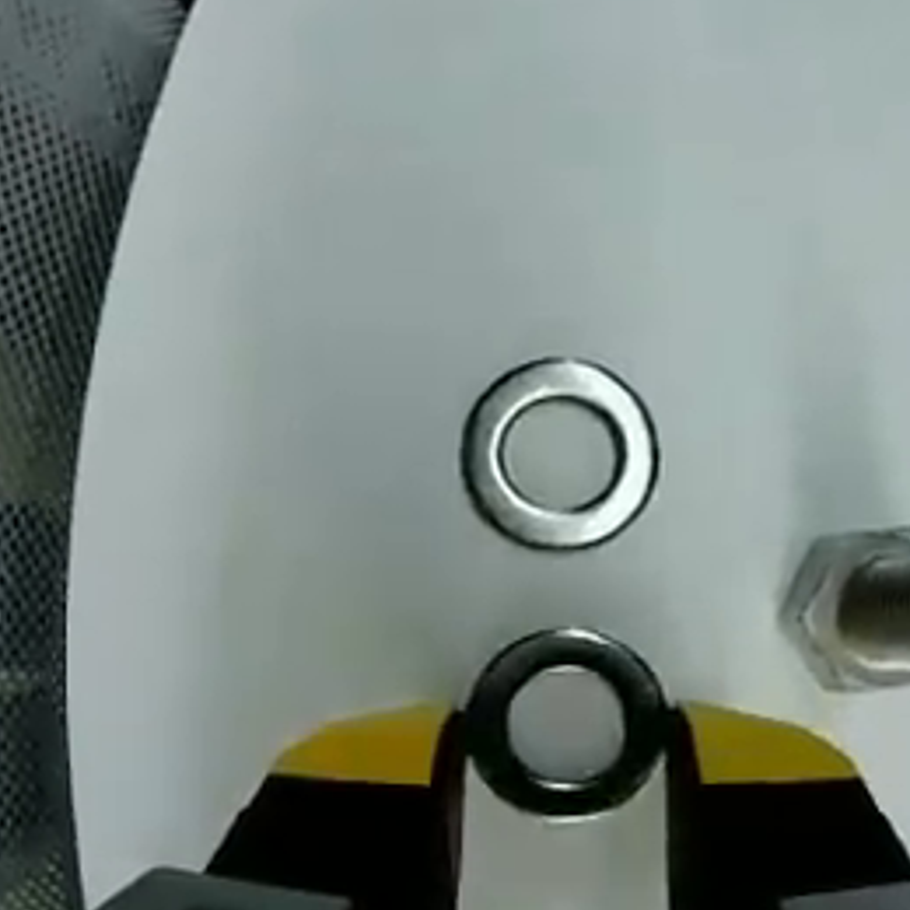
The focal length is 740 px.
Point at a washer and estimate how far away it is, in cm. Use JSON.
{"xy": [561, 376], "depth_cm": 14.1}
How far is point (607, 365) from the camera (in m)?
0.14
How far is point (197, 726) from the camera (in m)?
0.12
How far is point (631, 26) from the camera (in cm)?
16.9
